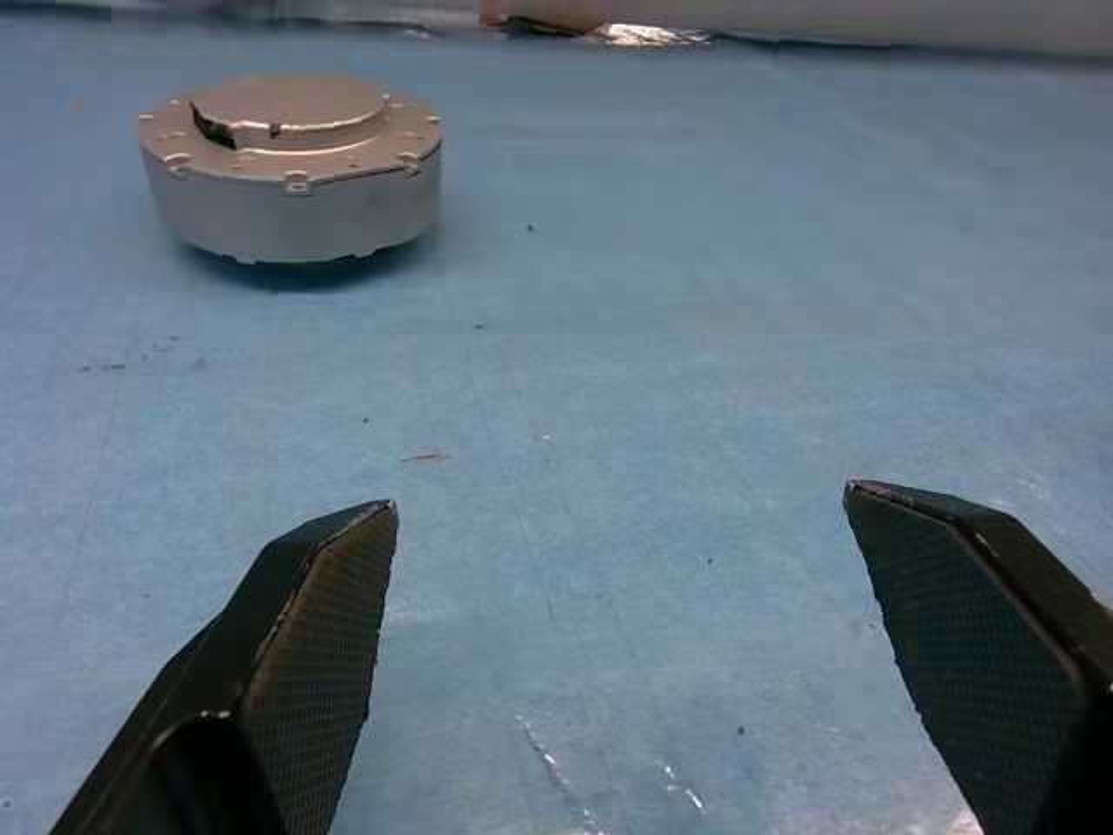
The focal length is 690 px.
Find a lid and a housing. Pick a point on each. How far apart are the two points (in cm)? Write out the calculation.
Lid: at (289, 106), depth ≈ 23.3 cm
Housing: at (293, 166), depth ≈ 22.2 cm
Difference in the image plane ≈ 2.5 cm
Depth difference = 23.3 − 22.2 = 1.1 cm
Total distance = √(difference in the image plane² + depth difference²) = √(2.5² + 1.1²) = 2.7 cm
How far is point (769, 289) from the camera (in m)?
0.276
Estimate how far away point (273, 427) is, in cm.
18.7
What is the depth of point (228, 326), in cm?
21.8
